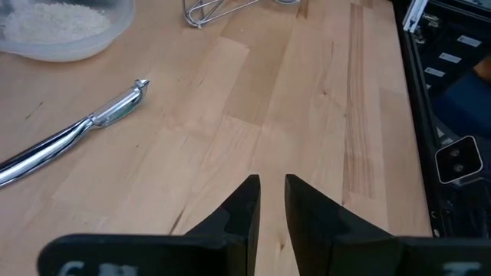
To grasp the shiny utensil handle at (x=36, y=156), the jaws have to slide left.
The approach depth from the fingertips to the shiny utensil handle at (x=36, y=156) is about 3.4 inches.
